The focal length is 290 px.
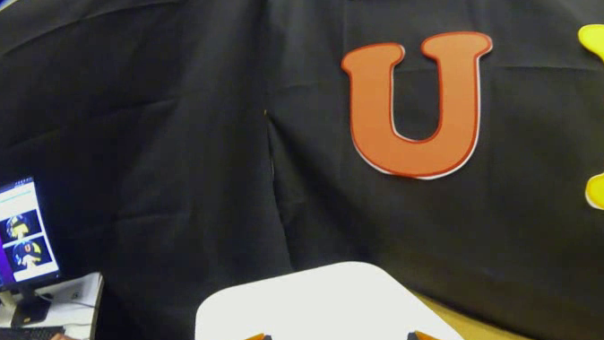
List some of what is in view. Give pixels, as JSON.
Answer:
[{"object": "keyboard", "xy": [26, 337]}]

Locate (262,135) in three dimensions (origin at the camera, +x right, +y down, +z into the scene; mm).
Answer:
(-112, -112, 791)

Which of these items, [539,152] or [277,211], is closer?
[539,152]

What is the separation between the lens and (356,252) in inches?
24.98

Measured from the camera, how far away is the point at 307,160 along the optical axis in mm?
678

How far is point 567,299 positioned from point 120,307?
121.1 centimetres

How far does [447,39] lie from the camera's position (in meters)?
0.386

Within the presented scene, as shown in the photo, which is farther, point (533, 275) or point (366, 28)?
point (366, 28)

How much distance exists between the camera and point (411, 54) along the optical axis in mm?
442

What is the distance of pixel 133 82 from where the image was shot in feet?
2.168

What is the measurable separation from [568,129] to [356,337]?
0.376 meters

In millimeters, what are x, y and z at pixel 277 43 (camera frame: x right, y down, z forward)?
(-78, -395, 715)

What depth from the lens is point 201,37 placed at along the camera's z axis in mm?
697

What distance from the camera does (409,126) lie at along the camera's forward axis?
458 millimetres

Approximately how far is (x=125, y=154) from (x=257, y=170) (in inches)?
15.35

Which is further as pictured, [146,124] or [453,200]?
[146,124]

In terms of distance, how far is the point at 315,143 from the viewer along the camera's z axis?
640 millimetres

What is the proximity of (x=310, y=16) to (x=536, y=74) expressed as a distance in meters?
0.532
